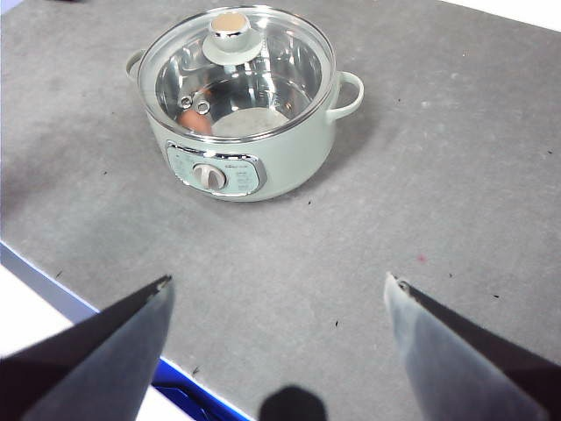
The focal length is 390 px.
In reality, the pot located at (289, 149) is 24.7 centimetres wide.
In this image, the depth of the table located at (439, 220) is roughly 50.5 centimetres.
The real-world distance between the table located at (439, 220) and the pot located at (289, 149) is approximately 21.6 centimetres.
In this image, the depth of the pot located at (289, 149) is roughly 44.9 centimetres.
